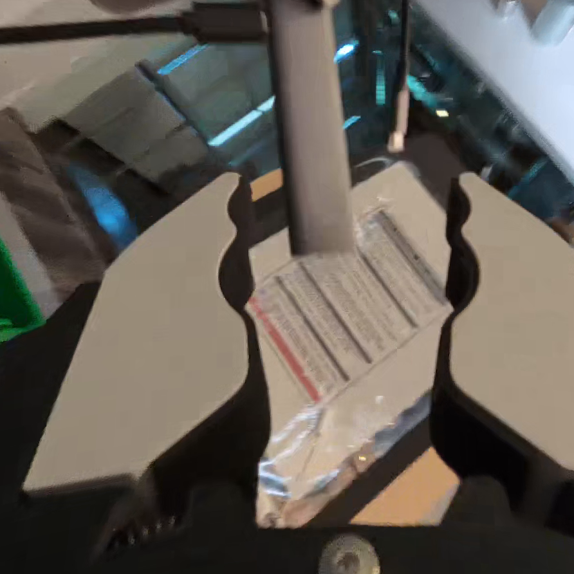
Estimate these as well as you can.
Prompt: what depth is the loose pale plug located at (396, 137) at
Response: About 55.4 cm.

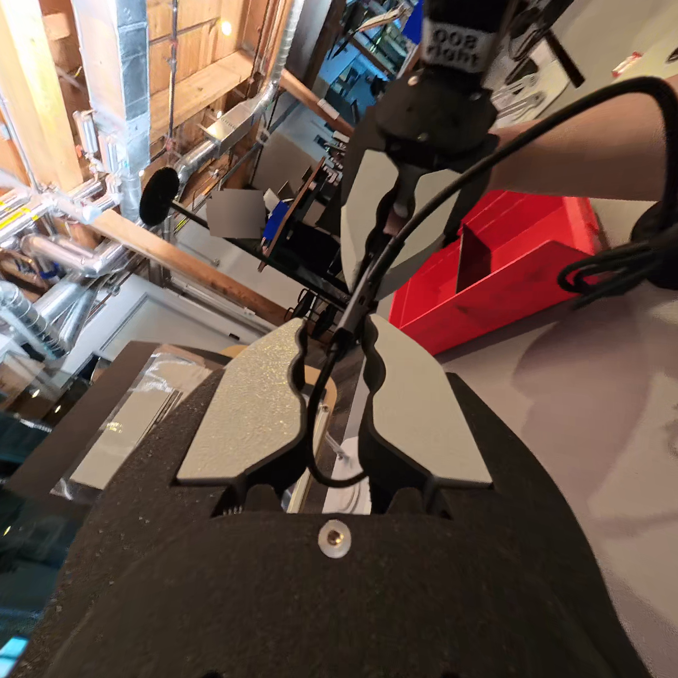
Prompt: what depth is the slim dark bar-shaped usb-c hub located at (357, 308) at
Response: About 13.3 cm.

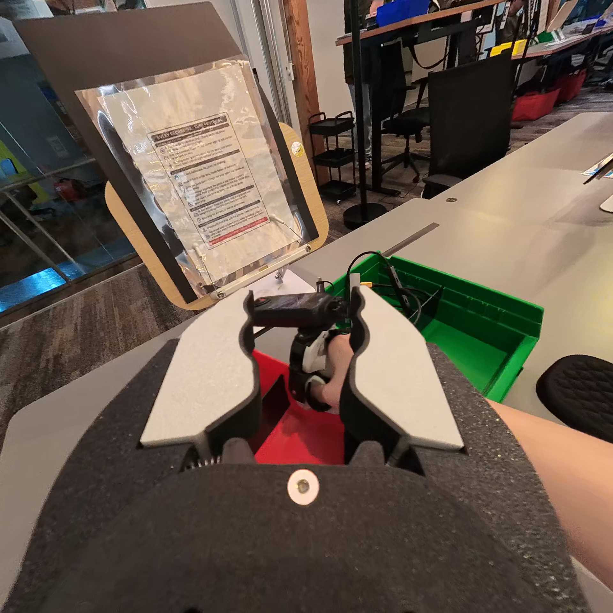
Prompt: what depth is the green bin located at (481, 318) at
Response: About 43.0 cm.

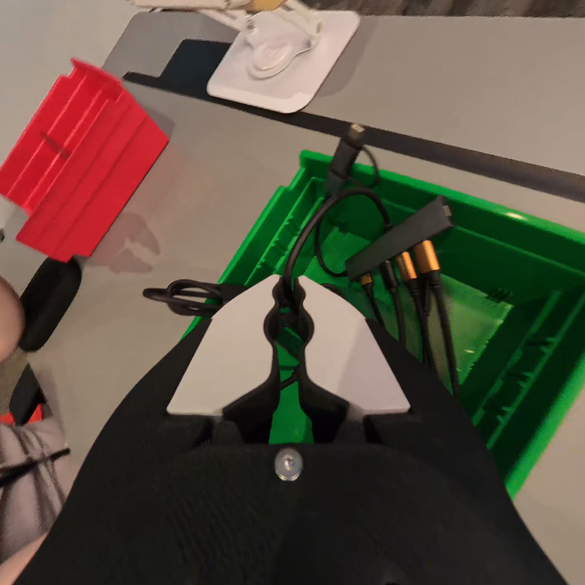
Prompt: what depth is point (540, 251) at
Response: About 14.5 cm.

